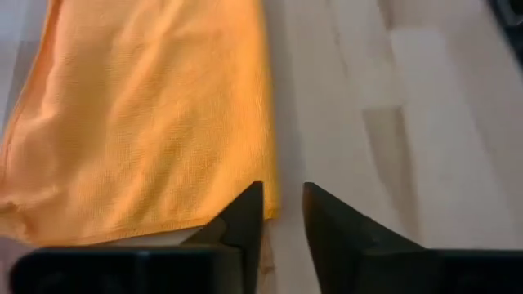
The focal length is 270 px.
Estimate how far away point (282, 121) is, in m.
0.204
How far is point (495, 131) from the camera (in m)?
0.202
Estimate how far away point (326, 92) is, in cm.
21.2
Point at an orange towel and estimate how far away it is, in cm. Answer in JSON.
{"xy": [139, 142], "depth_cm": 19.8}
